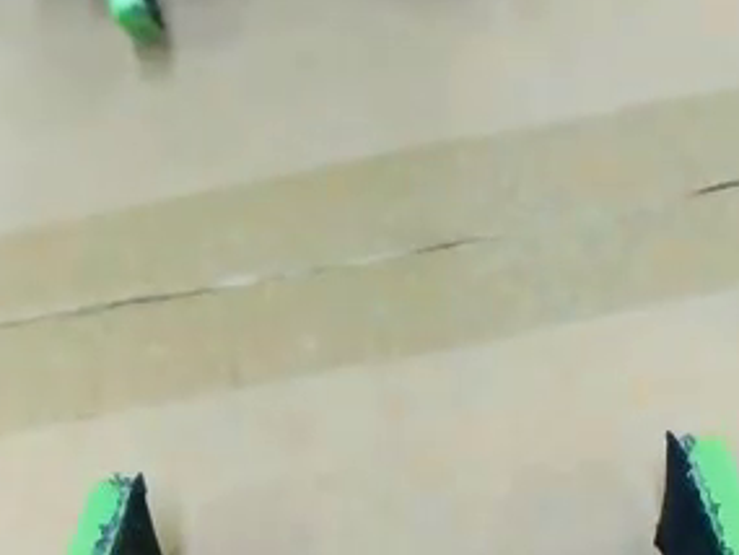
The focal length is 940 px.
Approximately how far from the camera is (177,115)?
200 mm

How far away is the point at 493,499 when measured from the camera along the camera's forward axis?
148mm

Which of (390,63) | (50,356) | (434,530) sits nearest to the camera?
(434,530)

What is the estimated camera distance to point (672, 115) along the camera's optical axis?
187mm

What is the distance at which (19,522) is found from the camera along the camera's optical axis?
157 millimetres

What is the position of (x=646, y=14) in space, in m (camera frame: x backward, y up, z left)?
(-0.205, 0.060, -0.064)

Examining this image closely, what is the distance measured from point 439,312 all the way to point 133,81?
3.67 inches

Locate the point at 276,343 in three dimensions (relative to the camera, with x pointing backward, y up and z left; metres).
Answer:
(-0.168, -0.012, 0.017)

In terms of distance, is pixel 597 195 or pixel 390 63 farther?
pixel 390 63

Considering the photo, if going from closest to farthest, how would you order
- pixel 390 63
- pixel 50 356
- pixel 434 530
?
pixel 434 530 → pixel 50 356 → pixel 390 63

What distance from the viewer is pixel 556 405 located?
0.506 feet

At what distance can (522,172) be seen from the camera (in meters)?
0.18

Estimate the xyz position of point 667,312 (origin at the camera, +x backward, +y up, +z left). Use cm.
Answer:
(-15.9, -0.6, -5.2)

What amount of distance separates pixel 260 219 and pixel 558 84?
7.1 cm

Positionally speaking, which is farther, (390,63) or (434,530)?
(390,63)

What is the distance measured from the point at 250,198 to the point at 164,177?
0.067ft

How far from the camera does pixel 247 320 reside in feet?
0.56

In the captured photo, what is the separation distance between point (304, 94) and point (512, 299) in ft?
0.22

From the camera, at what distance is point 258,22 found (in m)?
0.21

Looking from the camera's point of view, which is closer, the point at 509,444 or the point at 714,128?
the point at 509,444

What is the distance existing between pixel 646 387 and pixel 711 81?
76mm

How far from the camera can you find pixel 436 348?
0.535 ft
